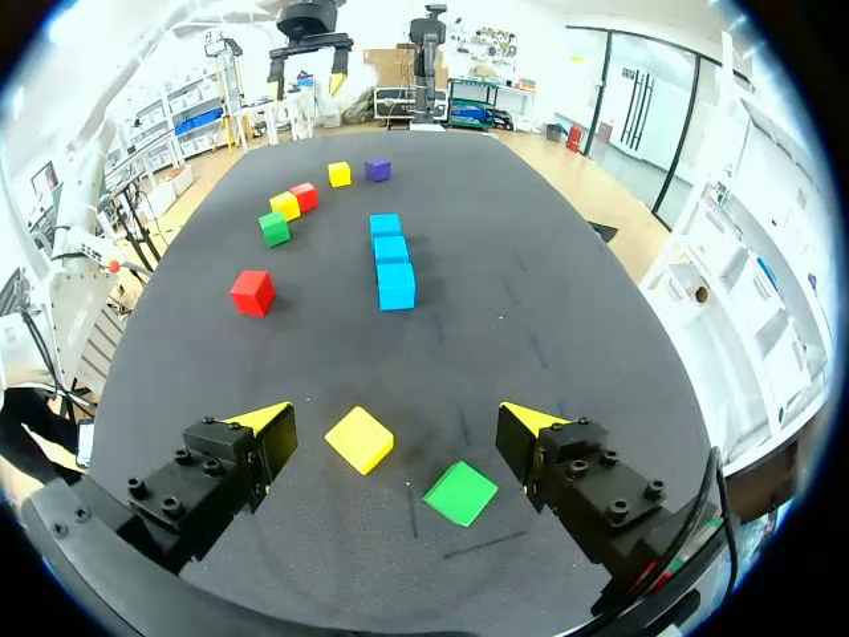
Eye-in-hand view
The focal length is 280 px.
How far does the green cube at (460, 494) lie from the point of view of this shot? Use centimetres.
12.8
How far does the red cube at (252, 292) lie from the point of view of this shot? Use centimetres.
22.0
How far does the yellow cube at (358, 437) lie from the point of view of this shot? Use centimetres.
14.9
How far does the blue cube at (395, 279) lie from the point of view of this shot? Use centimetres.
23.4
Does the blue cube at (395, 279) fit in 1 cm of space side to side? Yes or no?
no
